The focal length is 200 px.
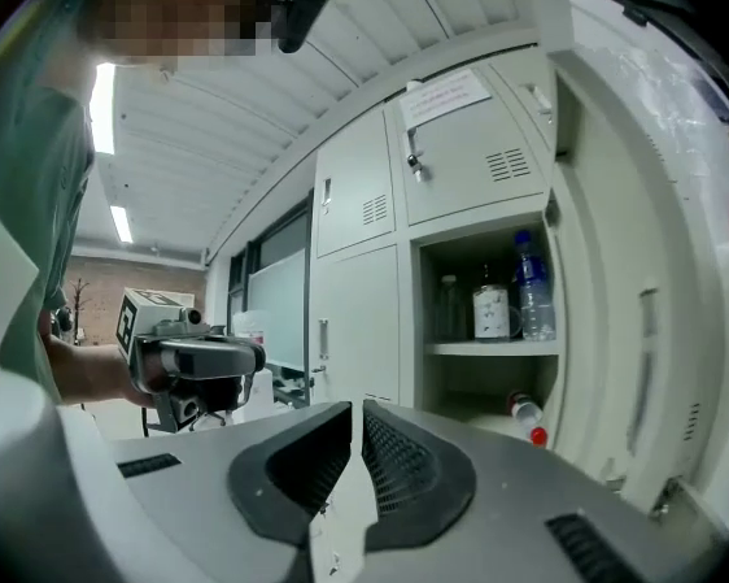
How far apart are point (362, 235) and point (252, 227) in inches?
108.21

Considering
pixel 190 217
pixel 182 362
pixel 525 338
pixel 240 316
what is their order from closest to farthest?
pixel 182 362, pixel 525 338, pixel 240 316, pixel 190 217

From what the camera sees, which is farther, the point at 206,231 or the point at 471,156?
the point at 206,231

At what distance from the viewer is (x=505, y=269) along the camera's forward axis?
0.508 m

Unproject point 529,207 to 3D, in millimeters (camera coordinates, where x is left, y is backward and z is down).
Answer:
(-263, -250, -138)

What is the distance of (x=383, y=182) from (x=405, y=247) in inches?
7.28

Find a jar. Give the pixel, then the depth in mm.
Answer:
(493, 313), 345 mm

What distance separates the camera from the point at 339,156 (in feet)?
1.855

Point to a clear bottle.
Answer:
(532, 285)

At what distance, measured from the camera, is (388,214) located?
0.421 metres

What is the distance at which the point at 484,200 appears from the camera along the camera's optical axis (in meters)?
0.298

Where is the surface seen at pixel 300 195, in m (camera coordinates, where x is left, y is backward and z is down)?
(0.693, -1.990, -1.060)

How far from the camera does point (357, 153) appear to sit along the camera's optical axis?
1.678ft

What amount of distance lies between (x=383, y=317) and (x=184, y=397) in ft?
1.139

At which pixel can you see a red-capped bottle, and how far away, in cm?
[525, 414], 32.4 cm

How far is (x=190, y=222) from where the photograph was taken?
8.008ft

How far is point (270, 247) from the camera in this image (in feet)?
8.684

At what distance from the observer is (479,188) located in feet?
1.000

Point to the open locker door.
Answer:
(642, 349)

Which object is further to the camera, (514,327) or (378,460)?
(514,327)

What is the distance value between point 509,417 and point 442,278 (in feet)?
1.364
